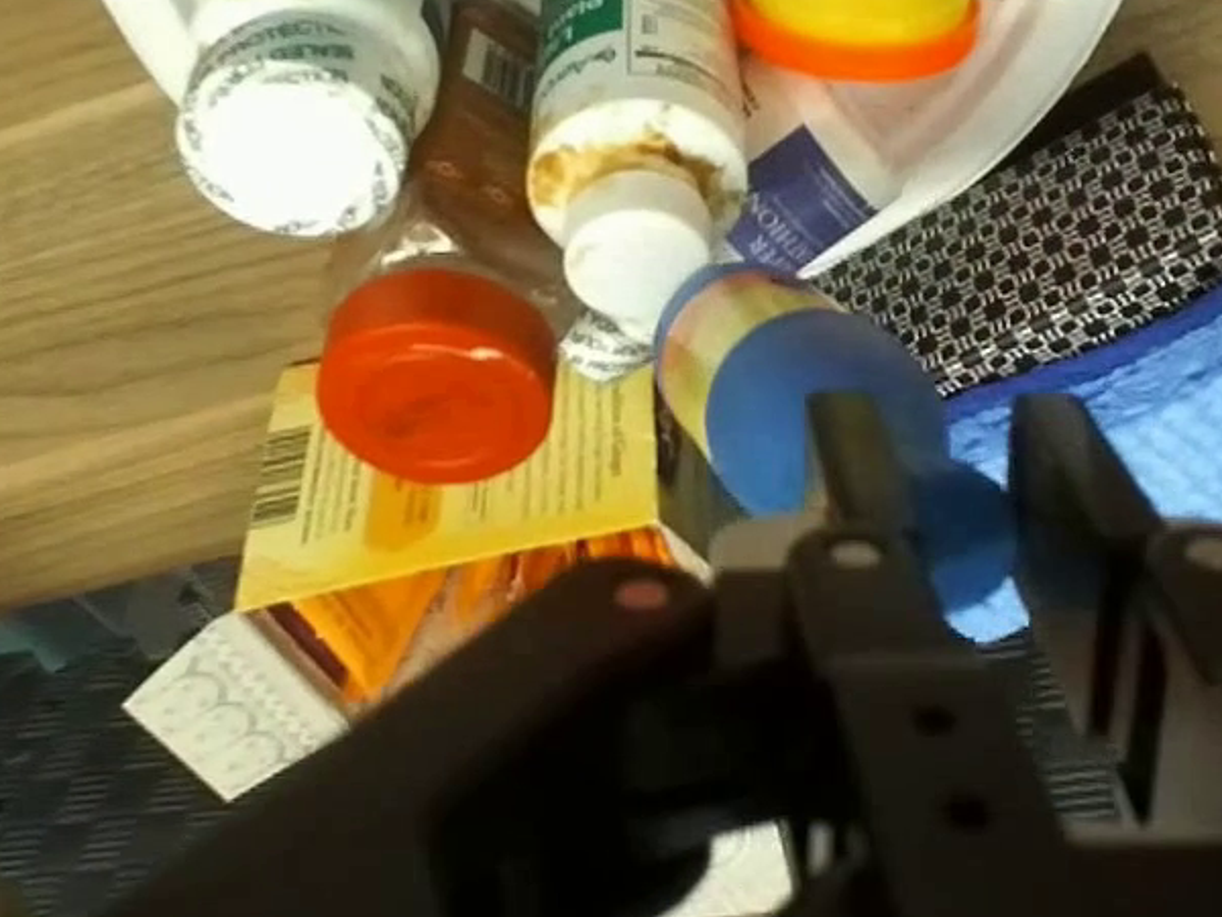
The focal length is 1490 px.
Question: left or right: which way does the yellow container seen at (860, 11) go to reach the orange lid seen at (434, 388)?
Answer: Left

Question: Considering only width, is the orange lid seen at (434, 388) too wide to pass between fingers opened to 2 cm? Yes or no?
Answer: Yes

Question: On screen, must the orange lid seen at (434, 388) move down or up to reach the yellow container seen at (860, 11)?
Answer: Up

